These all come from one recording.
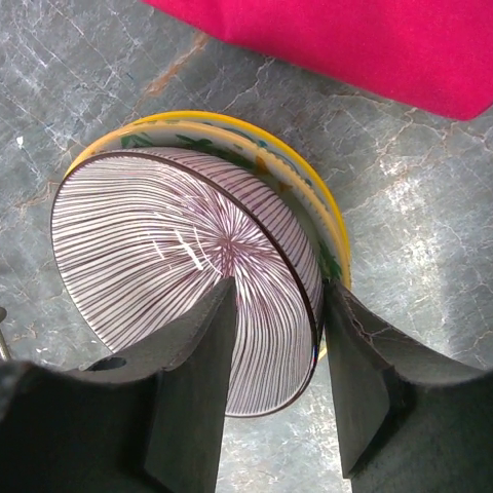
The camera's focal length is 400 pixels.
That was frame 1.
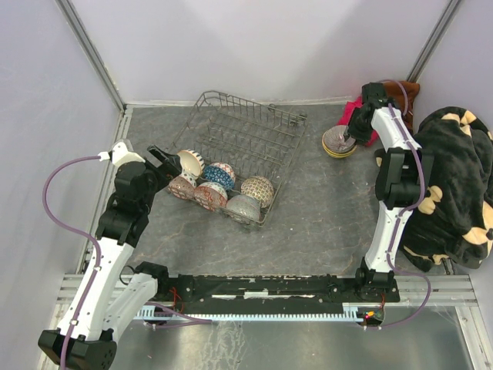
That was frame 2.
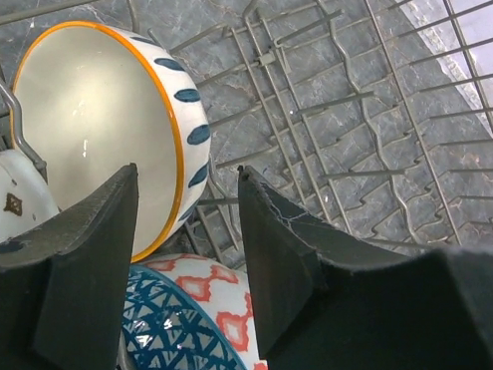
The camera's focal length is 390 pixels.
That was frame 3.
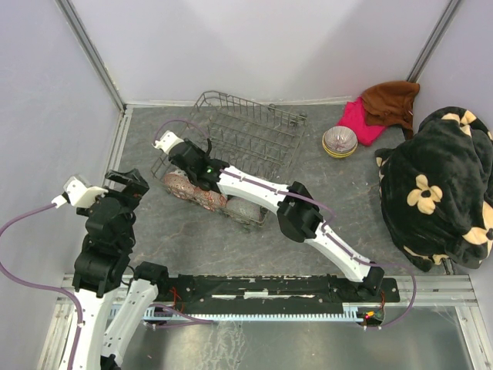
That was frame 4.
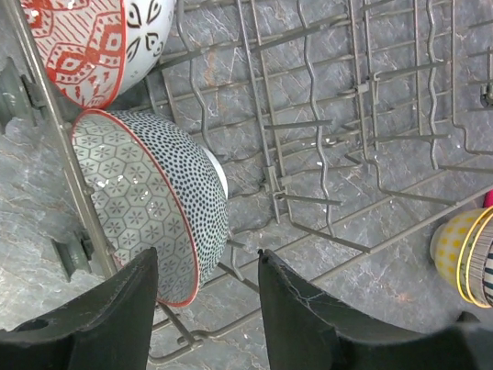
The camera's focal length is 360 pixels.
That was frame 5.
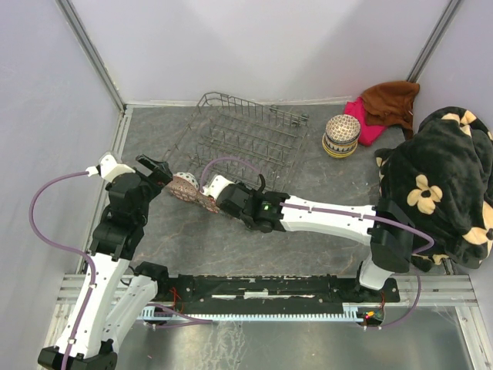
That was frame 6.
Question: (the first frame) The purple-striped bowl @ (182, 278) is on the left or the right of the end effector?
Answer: left

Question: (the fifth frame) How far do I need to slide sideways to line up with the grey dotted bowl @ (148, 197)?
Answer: left: 0.025 m

